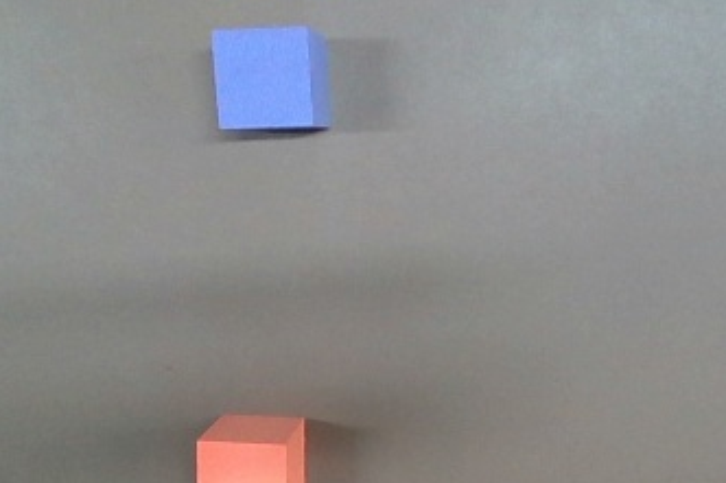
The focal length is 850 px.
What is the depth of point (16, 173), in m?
0.599
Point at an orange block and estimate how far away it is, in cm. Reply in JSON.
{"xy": [248, 453], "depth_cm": 57.3}
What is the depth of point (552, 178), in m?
0.586
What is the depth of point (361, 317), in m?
0.611
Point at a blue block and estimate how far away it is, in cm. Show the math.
Position in the image: (267, 71)
Edges: (269, 29), (272, 128)
Apparent span = √((272 - 269)² + (128 - 29)²) = 99 px
Real span ≈ 5.9 cm
Distance = focal length × real span / apparent span = 850 × 5.9 / 99 = 50.7 cm
